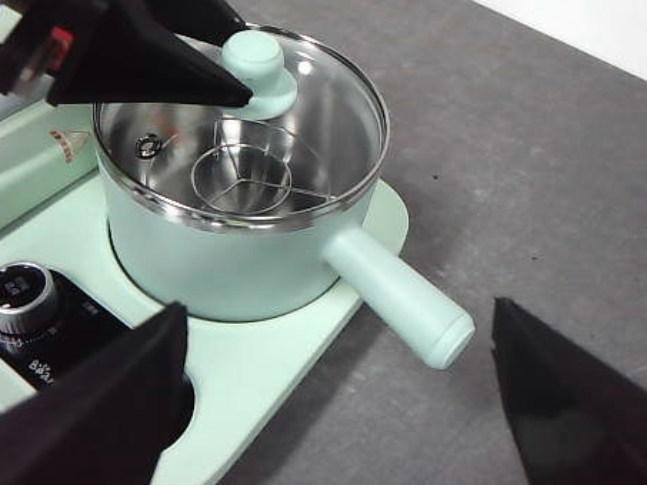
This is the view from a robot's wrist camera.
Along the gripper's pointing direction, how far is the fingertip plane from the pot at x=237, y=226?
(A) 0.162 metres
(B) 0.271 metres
(A)

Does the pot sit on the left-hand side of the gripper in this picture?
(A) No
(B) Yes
(B)

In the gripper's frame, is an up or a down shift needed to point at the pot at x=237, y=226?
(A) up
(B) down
(B)

